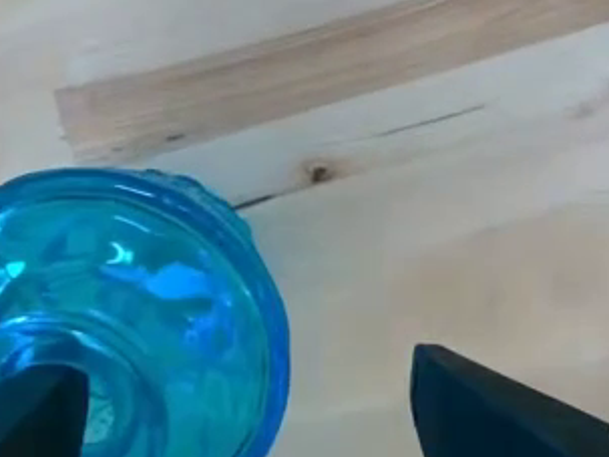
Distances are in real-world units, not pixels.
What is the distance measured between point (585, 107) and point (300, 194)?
0.07 meters

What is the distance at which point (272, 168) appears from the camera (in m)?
0.18

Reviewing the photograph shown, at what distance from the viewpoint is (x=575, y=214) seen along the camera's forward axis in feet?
0.61

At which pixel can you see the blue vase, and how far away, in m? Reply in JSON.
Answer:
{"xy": [99, 351], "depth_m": 0.109}

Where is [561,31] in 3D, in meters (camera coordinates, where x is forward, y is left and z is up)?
(0.176, -0.063, 0.049)

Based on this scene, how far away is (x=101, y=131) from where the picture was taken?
0.575 feet

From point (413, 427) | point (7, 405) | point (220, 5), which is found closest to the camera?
point (7, 405)

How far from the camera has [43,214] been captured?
0.11m

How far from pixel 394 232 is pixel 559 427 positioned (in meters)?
0.11

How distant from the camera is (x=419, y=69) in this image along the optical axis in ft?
0.58

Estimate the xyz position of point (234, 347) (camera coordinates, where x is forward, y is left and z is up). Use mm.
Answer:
(120, 13, -22)

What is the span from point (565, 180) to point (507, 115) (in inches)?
0.92

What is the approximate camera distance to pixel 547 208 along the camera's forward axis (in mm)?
185

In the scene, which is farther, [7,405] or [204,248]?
[204,248]

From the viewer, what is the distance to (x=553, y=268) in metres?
0.19

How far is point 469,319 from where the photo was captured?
0.19 m

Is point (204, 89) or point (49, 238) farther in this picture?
point (204, 89)

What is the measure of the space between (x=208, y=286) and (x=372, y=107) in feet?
0.26
